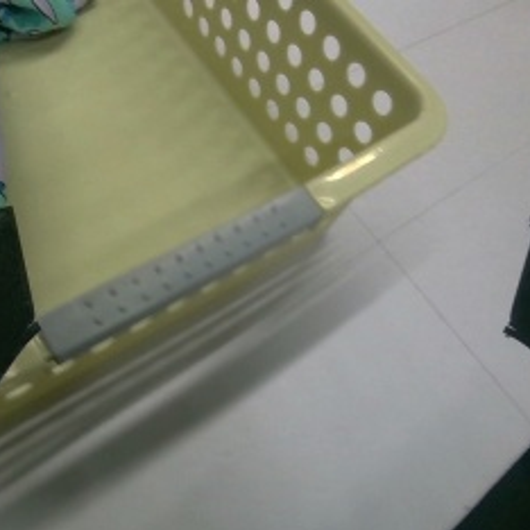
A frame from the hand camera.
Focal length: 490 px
In a list sorted by increasing x-coordinate, would an object exactly at the image centre come before or after the grey perforated strip? After
Is more or less of the grey perforated strip found on the photo's right half than on its left half? Less
